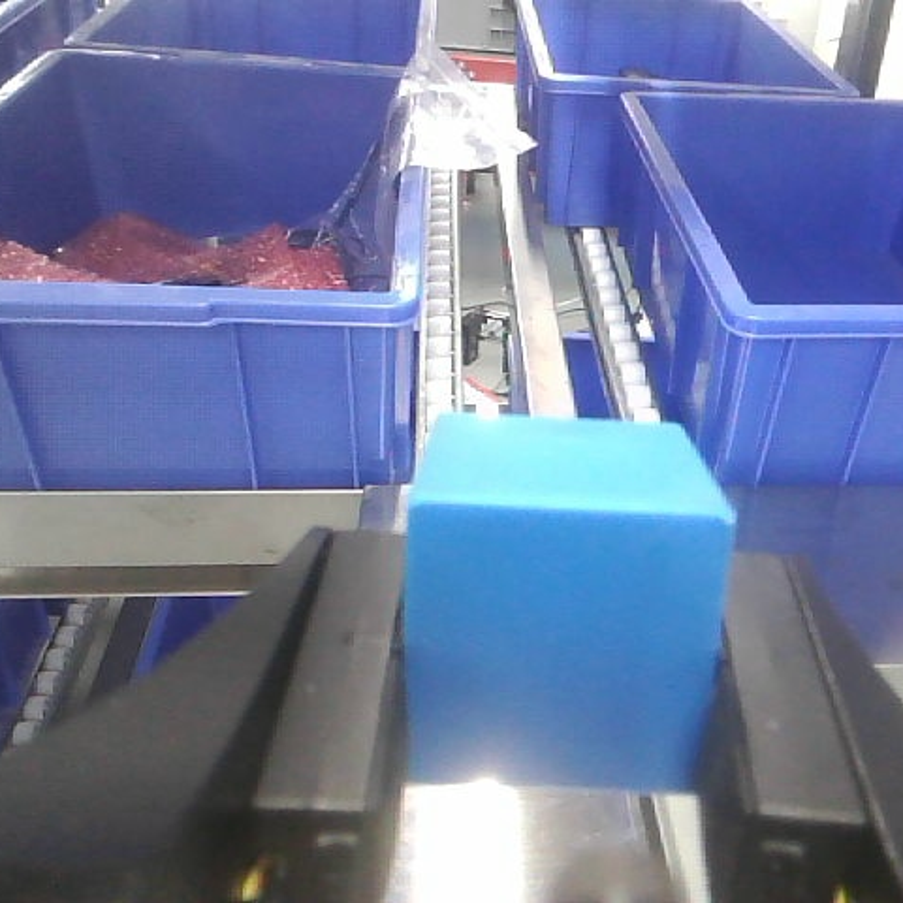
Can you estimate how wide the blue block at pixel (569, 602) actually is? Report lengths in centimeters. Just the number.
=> 3.3
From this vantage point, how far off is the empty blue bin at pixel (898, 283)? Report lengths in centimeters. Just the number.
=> 99.0
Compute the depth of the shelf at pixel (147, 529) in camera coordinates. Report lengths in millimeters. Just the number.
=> 627
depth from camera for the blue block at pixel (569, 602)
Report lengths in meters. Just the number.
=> 0.096
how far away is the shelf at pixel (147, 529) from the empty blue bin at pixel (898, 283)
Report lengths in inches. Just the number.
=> 30.1
